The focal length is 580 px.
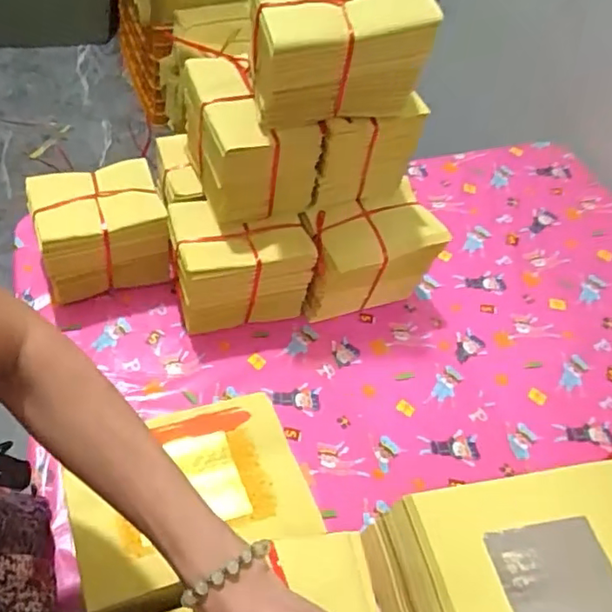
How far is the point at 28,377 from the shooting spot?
0.341m

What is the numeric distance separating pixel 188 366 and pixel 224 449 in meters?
0.180

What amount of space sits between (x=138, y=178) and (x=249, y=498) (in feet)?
1.409

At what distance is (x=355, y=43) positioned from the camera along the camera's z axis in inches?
22.26

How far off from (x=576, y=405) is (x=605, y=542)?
10.78 inches

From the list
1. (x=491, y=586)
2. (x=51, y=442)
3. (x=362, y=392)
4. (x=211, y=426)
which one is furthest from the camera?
(x=362, y=392)

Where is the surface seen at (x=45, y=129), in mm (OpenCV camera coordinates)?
(-991, -670, 2019)

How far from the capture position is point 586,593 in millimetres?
561

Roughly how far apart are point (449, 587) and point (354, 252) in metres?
0.371

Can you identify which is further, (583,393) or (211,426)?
(583,393)

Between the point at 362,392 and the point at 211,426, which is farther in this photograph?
the point at 362,392

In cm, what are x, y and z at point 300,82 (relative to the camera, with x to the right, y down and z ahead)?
(-1.2, -22.8, 59.1)

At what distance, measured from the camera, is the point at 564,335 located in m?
0.897

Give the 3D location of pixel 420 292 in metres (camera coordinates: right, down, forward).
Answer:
(0.155, -0.021, 0.892)

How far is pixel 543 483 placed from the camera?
2.000 feet

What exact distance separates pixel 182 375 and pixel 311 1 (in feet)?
1.482

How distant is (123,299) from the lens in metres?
0.787

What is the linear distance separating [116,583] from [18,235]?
522 mm

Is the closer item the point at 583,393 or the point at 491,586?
the point at 491,586

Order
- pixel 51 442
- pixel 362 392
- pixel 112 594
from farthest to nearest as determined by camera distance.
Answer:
pixel 362 392, pixel 112 594, pixel 51 442

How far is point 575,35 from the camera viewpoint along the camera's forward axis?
2.795 ft

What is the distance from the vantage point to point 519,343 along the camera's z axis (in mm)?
878

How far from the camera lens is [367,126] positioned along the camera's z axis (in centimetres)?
66.8
